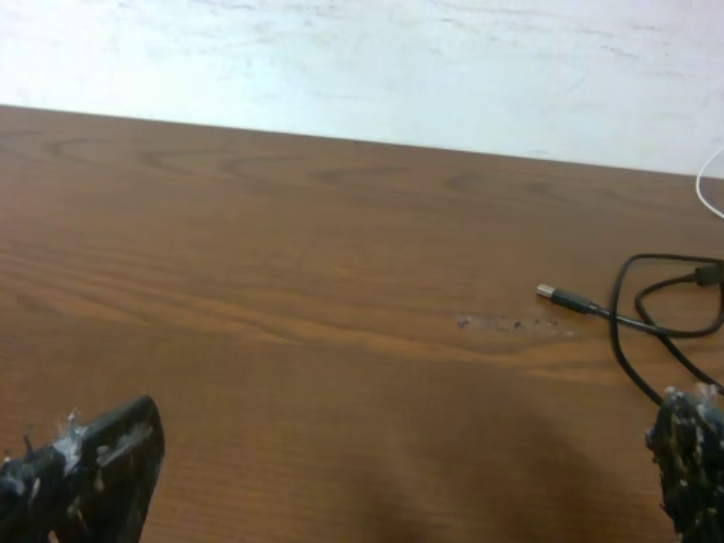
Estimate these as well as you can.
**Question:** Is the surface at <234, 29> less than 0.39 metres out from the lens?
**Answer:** No.

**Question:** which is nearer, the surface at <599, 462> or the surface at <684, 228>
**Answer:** The surface at <599, 462>.

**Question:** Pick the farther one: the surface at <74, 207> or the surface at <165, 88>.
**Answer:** The surface at <165, 88>.

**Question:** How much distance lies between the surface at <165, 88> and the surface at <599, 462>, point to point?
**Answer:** 0.607 metres.

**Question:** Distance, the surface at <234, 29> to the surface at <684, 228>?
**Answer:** 0.520 metres.

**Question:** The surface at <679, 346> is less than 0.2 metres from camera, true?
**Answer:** No.

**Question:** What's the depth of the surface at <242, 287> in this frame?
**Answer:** 0.371 metres.

